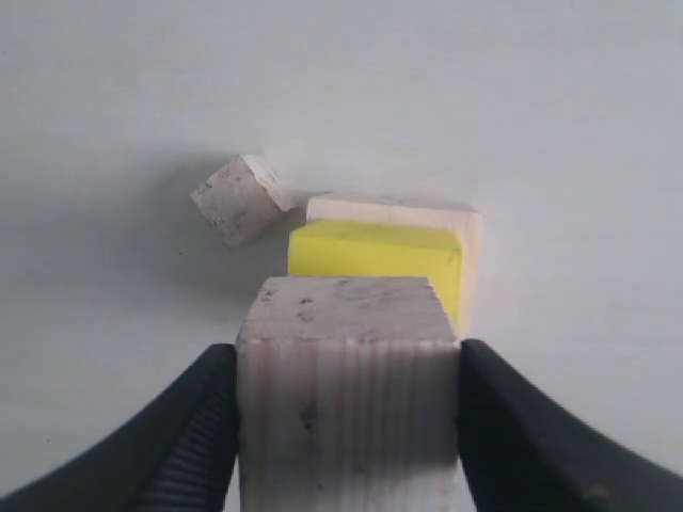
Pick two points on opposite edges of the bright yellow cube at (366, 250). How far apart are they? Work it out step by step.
Physical span ≈ 6.0 cm
Edges: (296, 230), (459, 277)
Apparent span = √((459 − 296)² + (277 − 230)²) = 170 px
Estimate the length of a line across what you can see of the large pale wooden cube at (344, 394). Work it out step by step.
Physical span ≈ 4.3 cm
Edges: (238, 394), (456, 394)
Apparent span = 456 − 238 = 218 px
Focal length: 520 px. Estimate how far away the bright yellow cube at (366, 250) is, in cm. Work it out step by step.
Depth = focal length × physical span / apparent span = 520 × 6.0 / 170 = 18.4 cm
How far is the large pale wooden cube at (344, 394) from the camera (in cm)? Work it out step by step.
Depth = focal length × physical span / apparent span = 520 × 4.3 / 218 = 10.3 cm
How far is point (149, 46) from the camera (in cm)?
33.5
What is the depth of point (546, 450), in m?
0.07
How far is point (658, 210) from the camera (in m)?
0.29
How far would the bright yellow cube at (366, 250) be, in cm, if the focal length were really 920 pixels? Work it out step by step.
Depth = focal length × physical span / apparent span = 920 × 6.0 / 170 = 32.5 cm
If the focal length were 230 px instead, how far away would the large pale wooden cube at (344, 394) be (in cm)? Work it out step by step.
Depth = focal length × physical span / apparent span = 230 × 4.3 / 218 = 4.5 cm
